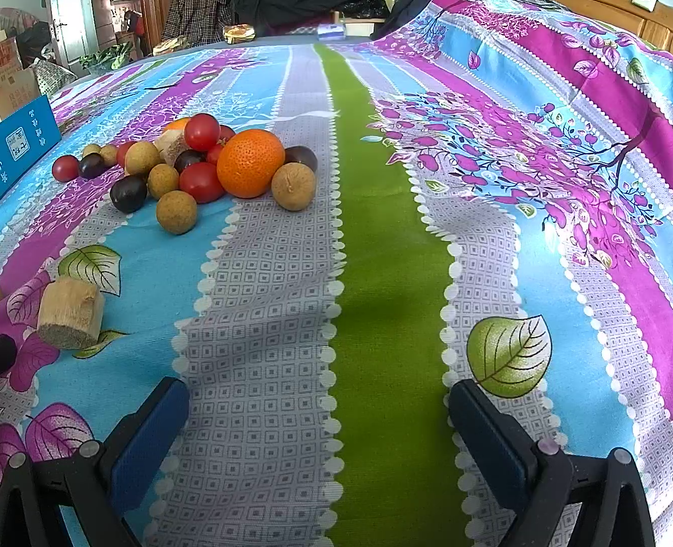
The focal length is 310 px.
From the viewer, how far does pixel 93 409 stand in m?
0.078

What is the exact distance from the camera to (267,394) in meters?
0.092

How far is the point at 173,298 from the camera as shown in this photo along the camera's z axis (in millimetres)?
116

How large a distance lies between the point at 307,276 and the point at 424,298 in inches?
1.90

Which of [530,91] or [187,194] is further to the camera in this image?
[530,91]

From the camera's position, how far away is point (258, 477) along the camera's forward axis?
0.074 m

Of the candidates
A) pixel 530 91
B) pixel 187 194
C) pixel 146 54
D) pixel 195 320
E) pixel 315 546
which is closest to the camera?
pixel 315 546

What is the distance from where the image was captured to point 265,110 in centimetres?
28.2

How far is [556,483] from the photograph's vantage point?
4.4 cm

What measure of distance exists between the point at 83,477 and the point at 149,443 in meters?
0.024

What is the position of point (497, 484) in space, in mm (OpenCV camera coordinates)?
(44, 55, 60)

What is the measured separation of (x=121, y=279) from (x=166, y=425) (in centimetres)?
8.2

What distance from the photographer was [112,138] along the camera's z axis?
253mm

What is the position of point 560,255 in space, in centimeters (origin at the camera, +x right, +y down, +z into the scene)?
(13.3, -1.3, 15.0)

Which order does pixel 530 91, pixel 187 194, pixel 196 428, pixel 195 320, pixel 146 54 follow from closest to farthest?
pixel 196 428
pixel 195 320
pixel 187 194
pixel 530 91
pixel 146 54

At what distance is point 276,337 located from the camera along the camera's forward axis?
0.105m

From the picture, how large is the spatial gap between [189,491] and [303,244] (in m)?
0.112

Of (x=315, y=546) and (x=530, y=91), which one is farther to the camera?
(x=530, y=91)

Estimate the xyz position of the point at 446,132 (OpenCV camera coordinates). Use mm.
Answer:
(101, -129, 251)

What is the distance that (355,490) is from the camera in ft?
0.243

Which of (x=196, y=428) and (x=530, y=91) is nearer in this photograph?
(x=196, y=428)

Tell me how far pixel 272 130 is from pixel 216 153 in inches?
3.30
